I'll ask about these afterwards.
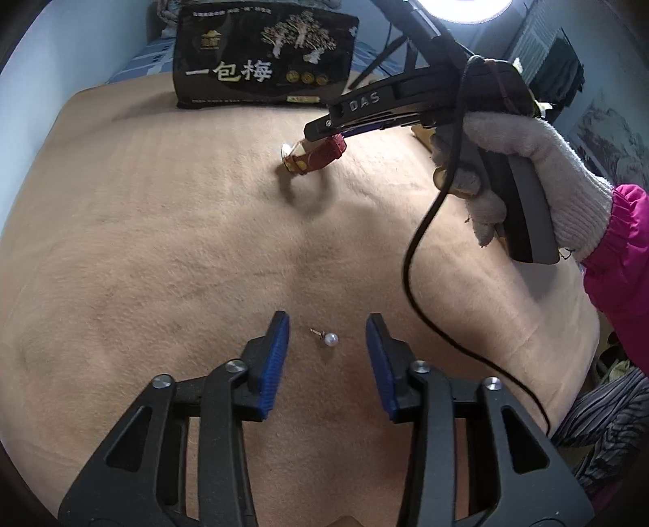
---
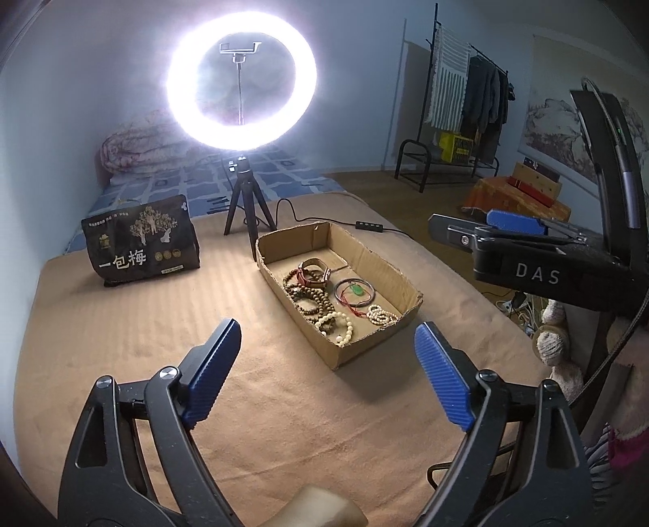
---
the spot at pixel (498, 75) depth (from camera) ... 1.42 m.
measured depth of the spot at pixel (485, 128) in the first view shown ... 0.10 m.
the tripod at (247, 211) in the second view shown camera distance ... 0.47 m.
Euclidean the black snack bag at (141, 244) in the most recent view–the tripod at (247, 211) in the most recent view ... 0.22 m.
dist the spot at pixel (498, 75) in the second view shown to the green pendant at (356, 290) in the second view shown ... 2.53 m.
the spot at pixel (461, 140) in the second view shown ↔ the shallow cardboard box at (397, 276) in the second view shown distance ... 2.18 m.
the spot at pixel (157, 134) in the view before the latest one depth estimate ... 0.21 m.
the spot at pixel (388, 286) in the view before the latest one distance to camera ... 0.19 m.
